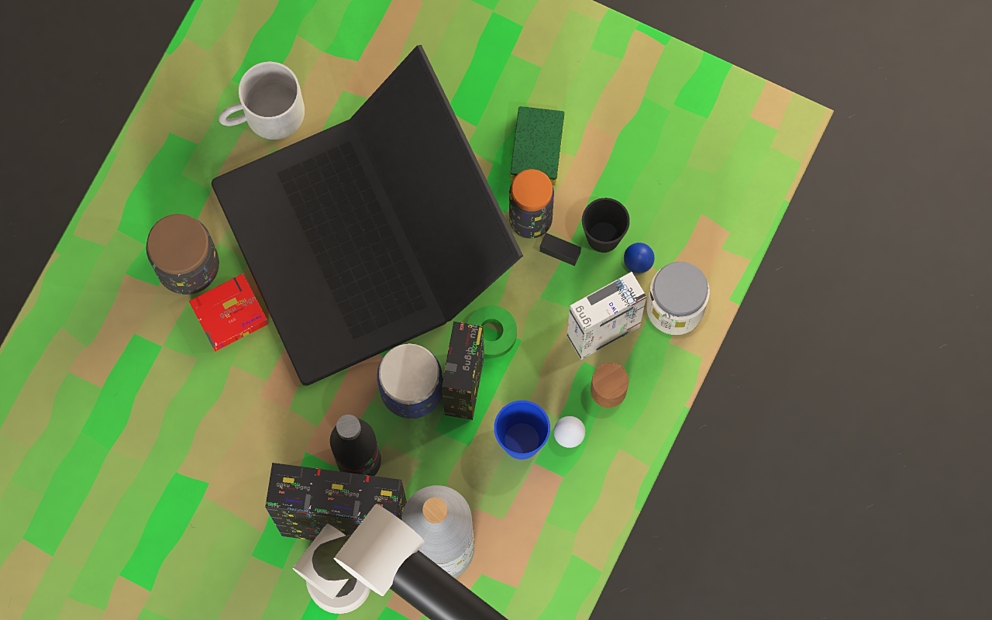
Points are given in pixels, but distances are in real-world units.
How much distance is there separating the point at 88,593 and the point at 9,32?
137.0 centimetres

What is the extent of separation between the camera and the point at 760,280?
13.548ft

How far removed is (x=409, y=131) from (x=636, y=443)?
20.71 inches

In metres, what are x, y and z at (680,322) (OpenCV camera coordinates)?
(0.249, 0.016, 3.245)

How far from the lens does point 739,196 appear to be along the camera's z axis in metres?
3.371

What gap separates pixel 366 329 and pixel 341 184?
0.213 m

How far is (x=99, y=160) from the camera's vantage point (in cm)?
418.9

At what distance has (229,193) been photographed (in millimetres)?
3363

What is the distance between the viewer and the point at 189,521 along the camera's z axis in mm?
3260

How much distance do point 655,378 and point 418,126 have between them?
0.472m

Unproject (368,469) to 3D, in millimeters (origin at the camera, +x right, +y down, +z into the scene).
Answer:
(-169, 212, 3208)

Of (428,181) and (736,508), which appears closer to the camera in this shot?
(428,181)

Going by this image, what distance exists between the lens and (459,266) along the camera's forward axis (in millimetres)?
3267

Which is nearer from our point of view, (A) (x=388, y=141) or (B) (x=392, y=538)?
(B) (x=392, y=538)

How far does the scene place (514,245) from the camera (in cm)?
317.0

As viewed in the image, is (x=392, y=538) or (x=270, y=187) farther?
(x=270, y=187)

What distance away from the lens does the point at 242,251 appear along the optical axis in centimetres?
334.2
